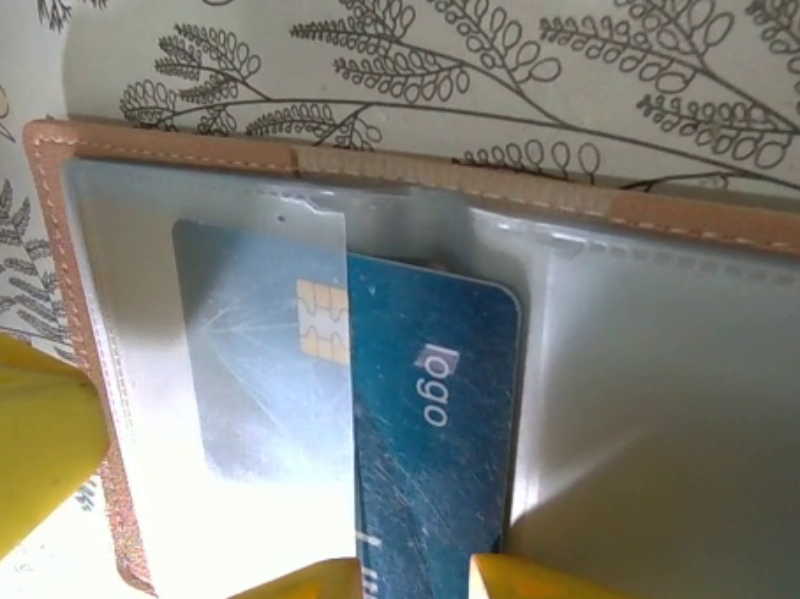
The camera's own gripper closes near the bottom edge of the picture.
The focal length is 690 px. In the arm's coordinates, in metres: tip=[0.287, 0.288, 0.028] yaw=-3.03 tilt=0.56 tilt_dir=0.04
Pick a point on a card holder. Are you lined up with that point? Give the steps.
Card holder: at (67, 275)
Going straight down, the gripper lands at: (435, 567)
Gap right in the picture ≈ -0.080 m
Gap up in the picture ≈ 0.028 m
Picture right, in the arm's axes = (cos(yaw), sin(yaw)) = (cos(-3.03), sin(-3.03)) = (-0.994, -0.111)
Picture up, in the arm's axes = (-sin(yaw), cos(yaw)) = (0.111, -0.994)
Move = gap right × picture right + gap up × picture up = -0.080 × (-0.994, -0.111) + 0.028 × (0.111, -0.994) = (0.083, -0.019) m
Goal = tip + move = (0.287, 0.288) + (0.083, -0.019) = (0.370, 0.269) m
Length of the move = √(0.083² + (-0.019)²) = 0.085 m
Lined up (within 0.02 m)? 0.085 ≥ 0.02, so no
